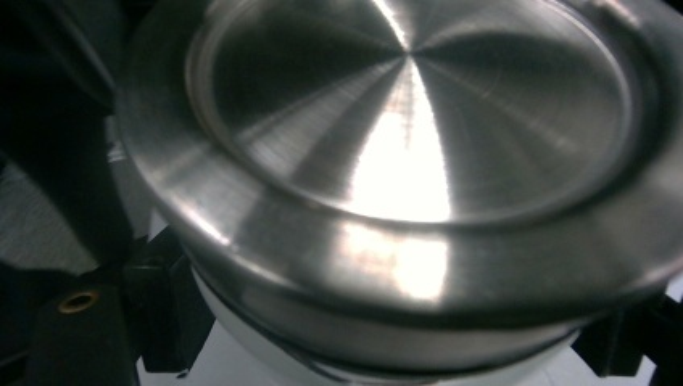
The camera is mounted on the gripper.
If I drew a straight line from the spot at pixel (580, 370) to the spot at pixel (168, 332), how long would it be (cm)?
19.3 centimetres
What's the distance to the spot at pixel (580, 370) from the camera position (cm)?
17.2 centimetres
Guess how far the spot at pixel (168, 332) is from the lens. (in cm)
7.6 centimetres
